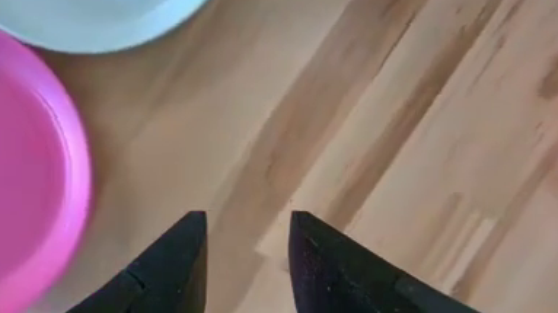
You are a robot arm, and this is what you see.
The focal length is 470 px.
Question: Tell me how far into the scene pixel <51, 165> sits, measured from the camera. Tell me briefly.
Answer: It's roughly 0.290 meters from the lens.

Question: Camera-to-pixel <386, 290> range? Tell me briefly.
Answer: It's 0.072 meters away.

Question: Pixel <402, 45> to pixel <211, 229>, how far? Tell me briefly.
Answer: Looks like 0.184 meters.

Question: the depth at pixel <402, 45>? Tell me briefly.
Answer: Roughly 0.344 meters from the viewpoint.

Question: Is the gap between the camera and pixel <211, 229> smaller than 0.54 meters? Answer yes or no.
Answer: Yes

